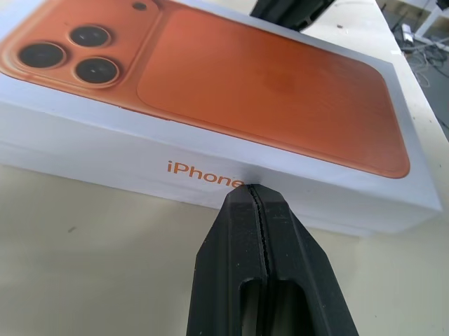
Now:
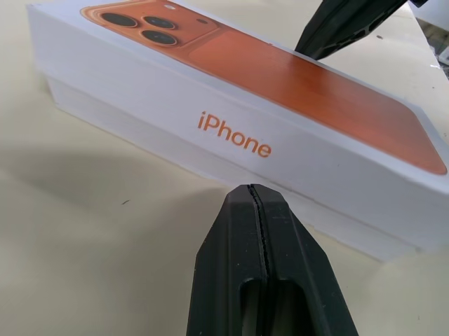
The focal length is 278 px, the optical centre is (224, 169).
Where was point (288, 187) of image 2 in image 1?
hidden
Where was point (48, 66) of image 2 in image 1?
out of view
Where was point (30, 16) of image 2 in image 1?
out of view
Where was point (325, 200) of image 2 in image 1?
hidden
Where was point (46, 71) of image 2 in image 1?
out of view
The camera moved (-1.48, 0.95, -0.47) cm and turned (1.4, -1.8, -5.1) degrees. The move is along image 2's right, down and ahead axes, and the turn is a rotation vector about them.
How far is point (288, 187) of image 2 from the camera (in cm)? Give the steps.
Same point in image 1: hidden, so can't triangulate
Estimated depth ≈ 10.7 cm
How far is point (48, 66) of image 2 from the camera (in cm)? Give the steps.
Same point in image 1: out of view, so can't triangulate
Estimated depth ≈ 11.6 cm
